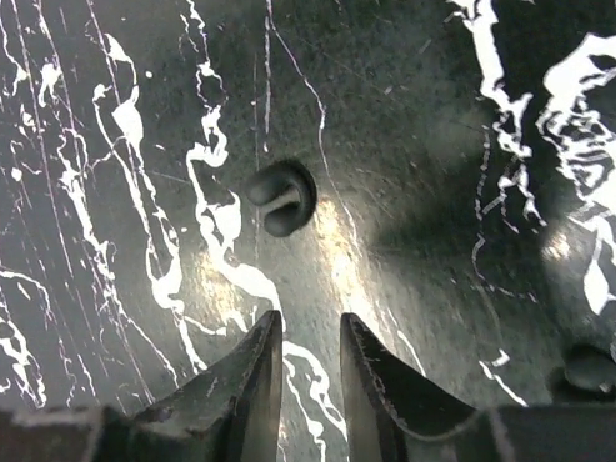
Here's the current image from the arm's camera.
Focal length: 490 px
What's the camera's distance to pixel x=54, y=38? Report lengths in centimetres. Roughly 22.2cm from the viewpoint.
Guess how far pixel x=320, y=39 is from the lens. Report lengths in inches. Roughly 6.9in from the viewpoint.
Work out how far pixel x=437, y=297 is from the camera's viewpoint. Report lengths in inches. It's roughly 7.0in from the lens.
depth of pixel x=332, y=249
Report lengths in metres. Roughly 0.190m.
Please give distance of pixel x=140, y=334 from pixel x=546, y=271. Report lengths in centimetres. 18.5cm or so.
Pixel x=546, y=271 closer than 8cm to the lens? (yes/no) no
